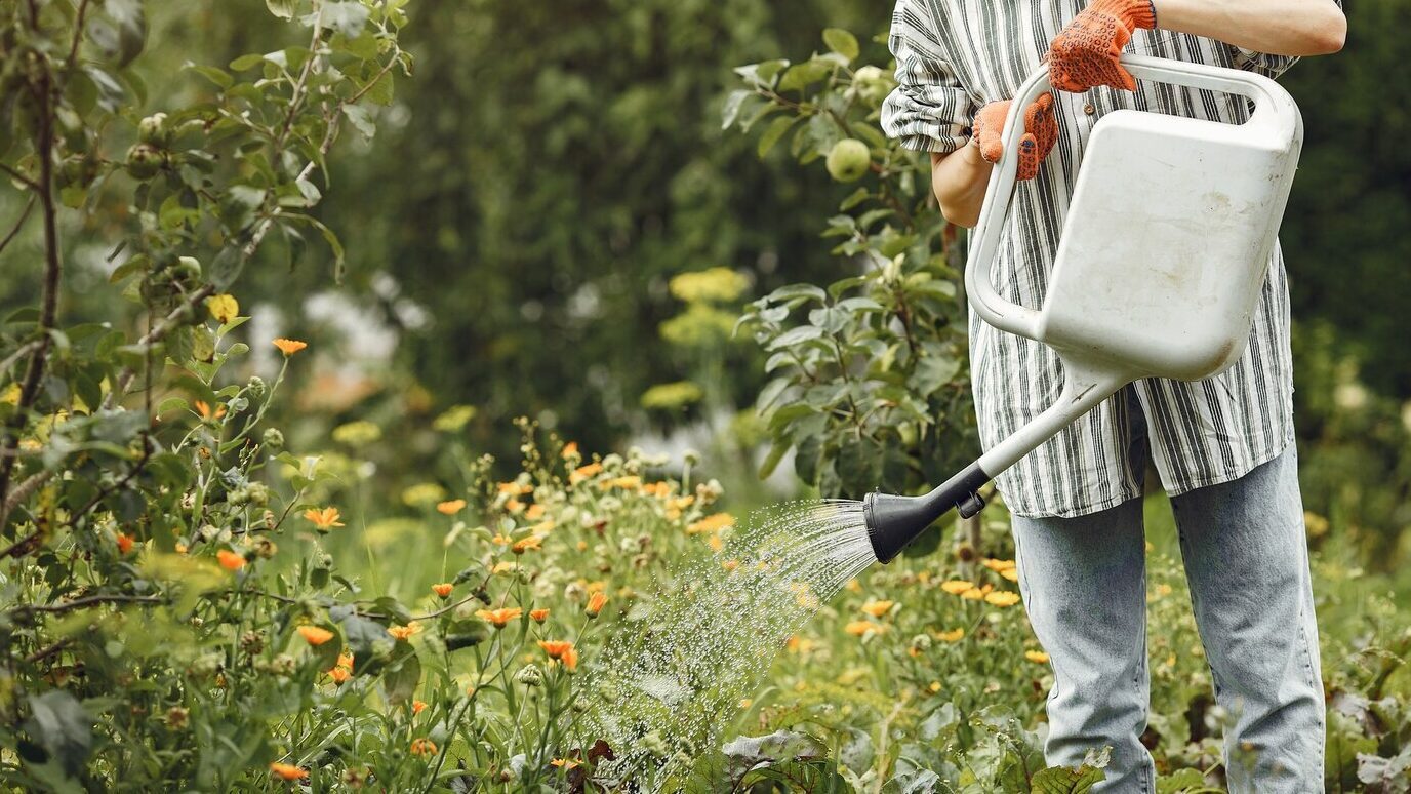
* **measured distance the watering can at <1130, 272> to the black sprinkler head at <919, 510>:** 40 centimeters.
* **the orange gardening glove at <1031, 137> real width:** 10 centimeters.
* **the denim jeans at <1227, 622> width:** 43 centimeters.
